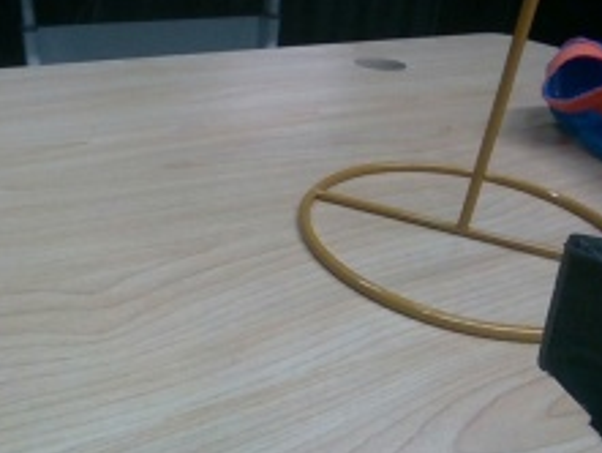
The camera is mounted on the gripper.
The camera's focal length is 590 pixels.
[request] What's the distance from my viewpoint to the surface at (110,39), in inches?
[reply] Approximately 68.0 in.
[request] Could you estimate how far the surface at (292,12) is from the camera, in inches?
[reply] About 95.0 in from the camera.
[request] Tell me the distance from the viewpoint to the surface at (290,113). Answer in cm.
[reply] About 44.8 cm from the camera.
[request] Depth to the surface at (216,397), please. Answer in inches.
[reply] Somewhere near 7.5 in.
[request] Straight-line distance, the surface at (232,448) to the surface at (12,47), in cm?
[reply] Roughly 172.6 cm.
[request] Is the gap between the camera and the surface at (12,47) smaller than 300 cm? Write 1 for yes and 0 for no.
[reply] 1
